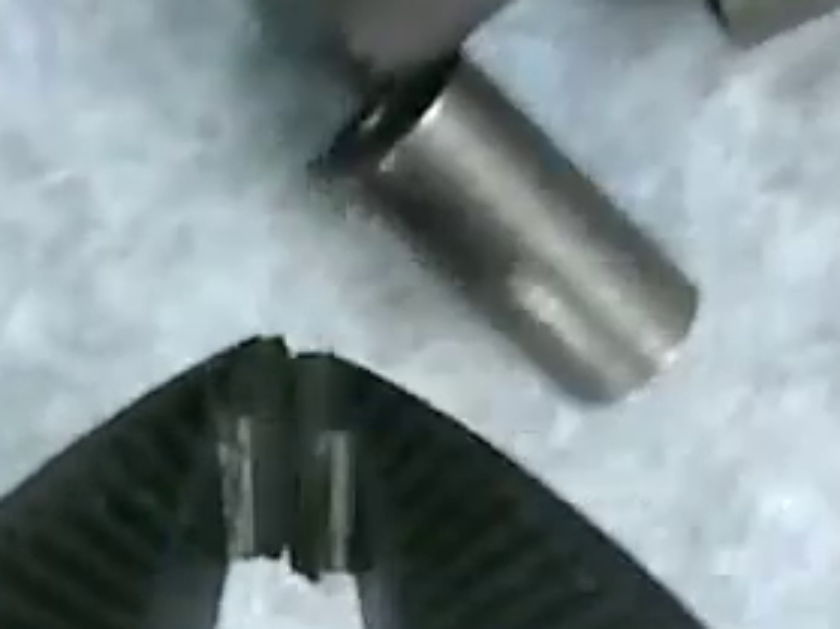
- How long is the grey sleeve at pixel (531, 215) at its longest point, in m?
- 0.036 m.
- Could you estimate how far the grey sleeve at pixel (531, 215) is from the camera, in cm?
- 12.0 cm.
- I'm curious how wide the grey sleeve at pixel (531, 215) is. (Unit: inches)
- 0.6 in.
